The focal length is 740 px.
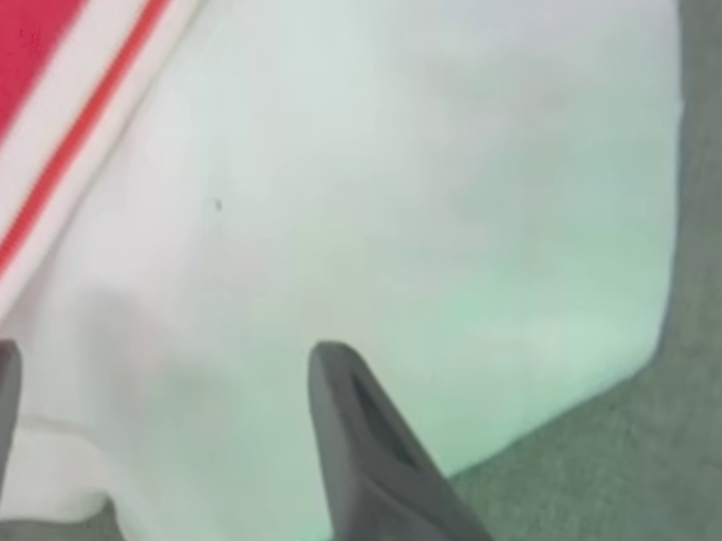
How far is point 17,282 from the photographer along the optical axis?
126 mm

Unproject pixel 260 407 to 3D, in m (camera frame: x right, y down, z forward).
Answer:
(-0.018, 0.025, 0.135)

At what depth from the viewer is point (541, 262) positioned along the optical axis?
0.140 metres

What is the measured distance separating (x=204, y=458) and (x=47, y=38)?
0.086 meters

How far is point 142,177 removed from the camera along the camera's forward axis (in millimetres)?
133

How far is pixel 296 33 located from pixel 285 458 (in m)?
0.078

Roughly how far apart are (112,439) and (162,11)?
3.16 inches

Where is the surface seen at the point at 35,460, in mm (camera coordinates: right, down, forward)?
(-59, 35, 128)

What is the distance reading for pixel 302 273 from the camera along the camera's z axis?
0.138 metres

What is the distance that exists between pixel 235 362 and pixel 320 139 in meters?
0.043

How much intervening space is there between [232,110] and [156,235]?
0.090 feet

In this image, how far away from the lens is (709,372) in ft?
0.482

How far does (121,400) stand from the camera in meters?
0.129

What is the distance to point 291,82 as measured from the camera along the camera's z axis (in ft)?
0.455

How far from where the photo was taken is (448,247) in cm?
14.1

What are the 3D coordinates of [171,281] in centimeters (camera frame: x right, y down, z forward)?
(-3.4, 0.2, 13.2)

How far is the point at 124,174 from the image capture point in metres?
0.133
